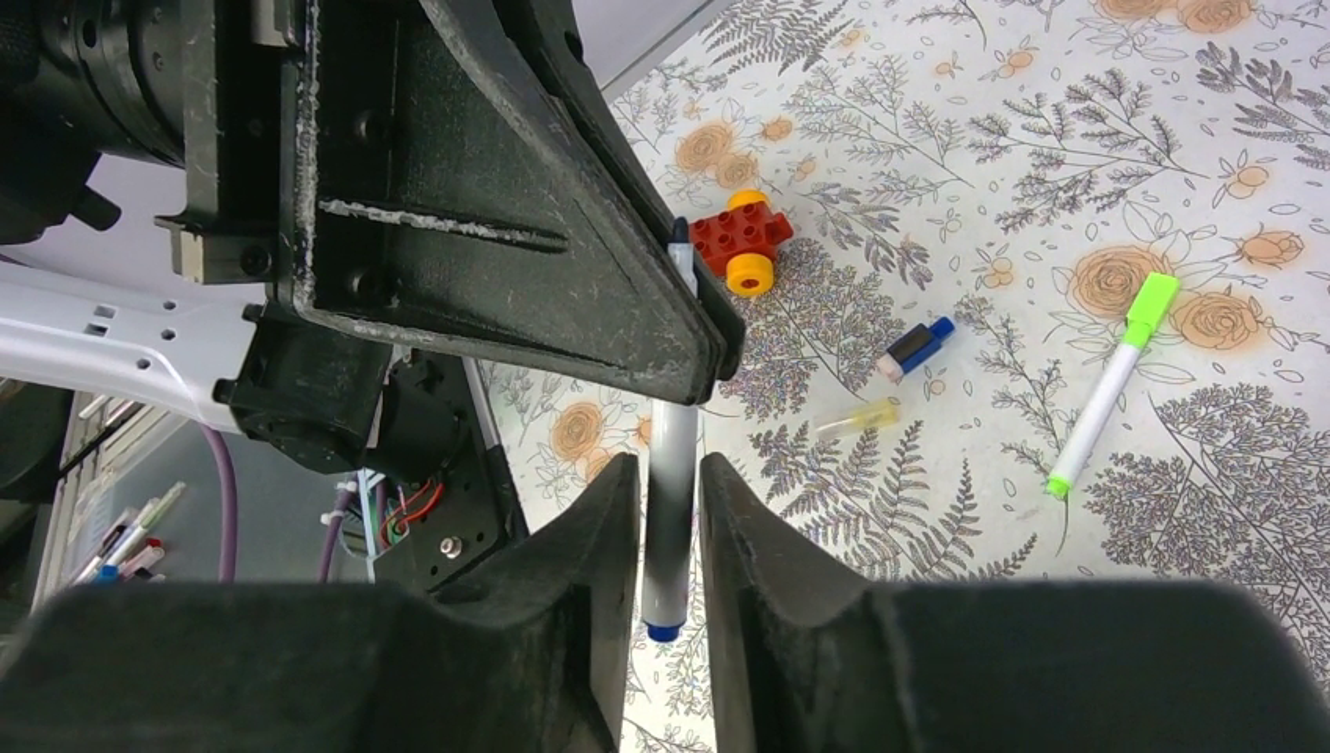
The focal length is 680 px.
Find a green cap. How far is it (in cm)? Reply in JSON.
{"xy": [1147, 312], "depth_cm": 28.8}
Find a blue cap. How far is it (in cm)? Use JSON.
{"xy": [662, 634], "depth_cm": 13.8}
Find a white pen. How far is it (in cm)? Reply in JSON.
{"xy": [672, 466], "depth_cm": 13.1}
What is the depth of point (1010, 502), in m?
0.296
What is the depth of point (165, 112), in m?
0.149
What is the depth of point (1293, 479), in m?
0.252
